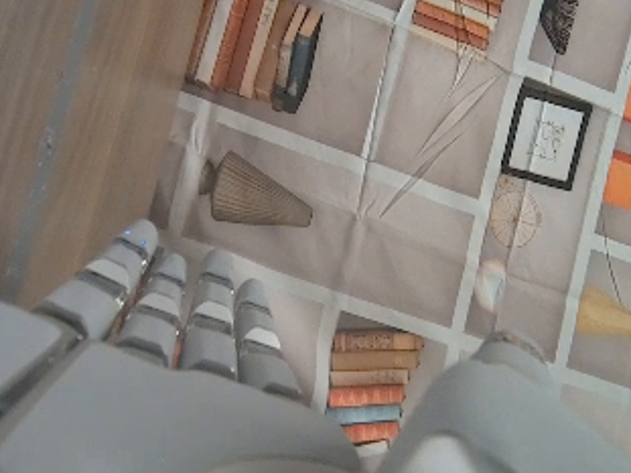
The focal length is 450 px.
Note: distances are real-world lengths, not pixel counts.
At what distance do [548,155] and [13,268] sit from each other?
0.59 meters

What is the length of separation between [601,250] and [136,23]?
58.2cm

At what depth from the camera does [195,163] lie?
50.9 cm

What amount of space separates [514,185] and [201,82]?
1.296 ft

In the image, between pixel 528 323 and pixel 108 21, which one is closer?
pixel 108 21

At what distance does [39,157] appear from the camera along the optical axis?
0.21m

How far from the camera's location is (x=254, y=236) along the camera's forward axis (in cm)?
51.9

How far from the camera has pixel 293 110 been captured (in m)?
0.54

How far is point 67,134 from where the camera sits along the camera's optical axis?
0.24 m

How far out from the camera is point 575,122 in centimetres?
60.9

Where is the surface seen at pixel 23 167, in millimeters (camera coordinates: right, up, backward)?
(-136, 29, -200)

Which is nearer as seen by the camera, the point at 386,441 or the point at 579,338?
the point at 386,441

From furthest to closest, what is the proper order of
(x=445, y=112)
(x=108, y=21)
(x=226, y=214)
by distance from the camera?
1. (x=445, y=112)
2. (x=226, y=214)
3. (x=108, y=21)

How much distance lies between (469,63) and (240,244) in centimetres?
34.8

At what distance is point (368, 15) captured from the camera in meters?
0.57

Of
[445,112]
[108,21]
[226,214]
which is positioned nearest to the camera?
[108,21]

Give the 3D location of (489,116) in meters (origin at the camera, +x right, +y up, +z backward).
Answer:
(0.211, 0.134, -0.588)

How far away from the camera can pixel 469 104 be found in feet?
1.92

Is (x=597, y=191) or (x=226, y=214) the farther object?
(x=597, y=191)

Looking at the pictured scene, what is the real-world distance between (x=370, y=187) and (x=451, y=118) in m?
0.13

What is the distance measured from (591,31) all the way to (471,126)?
0.20m

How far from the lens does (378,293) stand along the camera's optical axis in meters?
0.54

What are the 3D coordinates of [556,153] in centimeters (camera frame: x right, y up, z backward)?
(29.6, 9.3, -60.1)
